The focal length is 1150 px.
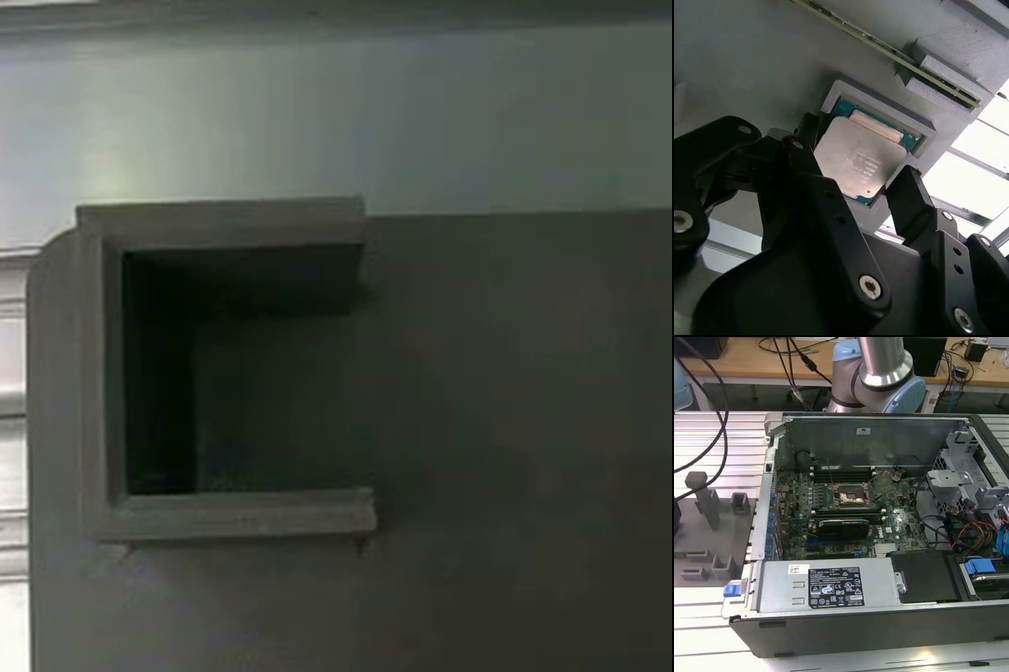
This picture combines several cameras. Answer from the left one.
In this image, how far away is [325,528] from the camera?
0.416 feet

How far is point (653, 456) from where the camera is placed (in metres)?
0.168

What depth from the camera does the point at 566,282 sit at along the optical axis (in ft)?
0.565

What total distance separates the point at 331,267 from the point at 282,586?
4.9cm

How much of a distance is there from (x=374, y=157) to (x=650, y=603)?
0.078m

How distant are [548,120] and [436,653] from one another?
8.3cm

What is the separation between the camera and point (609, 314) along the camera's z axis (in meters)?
0.171

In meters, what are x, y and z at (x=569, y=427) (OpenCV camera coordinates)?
(0.034, 0.014, 0.168)

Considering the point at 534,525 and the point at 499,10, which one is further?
the point at 499,10

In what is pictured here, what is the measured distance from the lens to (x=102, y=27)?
0.604ft

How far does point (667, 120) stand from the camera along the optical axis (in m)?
0.183

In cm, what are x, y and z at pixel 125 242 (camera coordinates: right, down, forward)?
(-2.4, -1.1, 13.1)

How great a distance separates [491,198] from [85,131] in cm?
6.3

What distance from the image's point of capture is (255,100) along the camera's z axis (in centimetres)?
18.1

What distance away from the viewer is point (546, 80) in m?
0.184

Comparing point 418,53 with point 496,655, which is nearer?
point 496,655

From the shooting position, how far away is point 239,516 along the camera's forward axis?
0.417ft

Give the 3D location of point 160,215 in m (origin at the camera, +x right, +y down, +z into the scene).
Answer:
(-0.020, -0.014, 0.133)

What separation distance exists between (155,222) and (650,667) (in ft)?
0.311

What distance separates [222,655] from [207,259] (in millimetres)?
59
